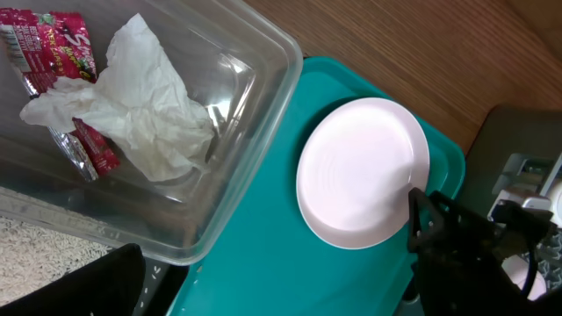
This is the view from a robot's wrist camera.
Q: For the pink plate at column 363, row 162, what's the left/right correction for the gripper? Round it. Spell it out.
A: Ten centimetres to the right.
Q: Do we move right or left to line up with the red wrapper at column 46, row 38?
A: Left.
Q: Under 8 centimetres from my fingertips to the white tissue? Return a boolean.
A: False
Q: How far ahead of your fingertips is the red wrapper at column 46, row 38, counting only the way the gripper faces? Round it. Spell it out.
A: Seventeen centimetres.
Q: Moving forward 10 centimetres along where it's aimed, does the hand stay short of the pink plate? Return a boolean.
A: True
